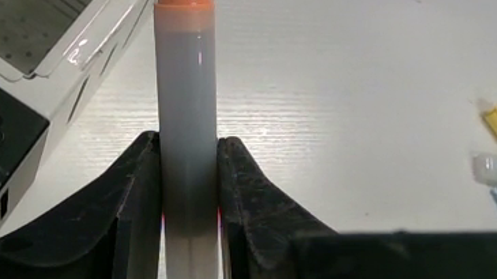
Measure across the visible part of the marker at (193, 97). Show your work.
True span: about 1.3 cm
Edges: (158, 98), (215, 97)
Span in pixels = sqrt((215 - 158)^2 + (98 - 97)^2) = 57 px
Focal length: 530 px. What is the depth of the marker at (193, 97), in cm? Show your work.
Depth = focal length * true span / span in pixels = 530 * 1.3 / 57 = 12.1 cm
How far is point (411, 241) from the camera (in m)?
0.03
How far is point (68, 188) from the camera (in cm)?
33.9
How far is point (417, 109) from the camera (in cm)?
46.3
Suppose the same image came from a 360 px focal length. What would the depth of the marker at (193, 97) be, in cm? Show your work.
Depth = focal length * true span / span in pixels = 360 * 1.3 / 57 = 8.2 cm
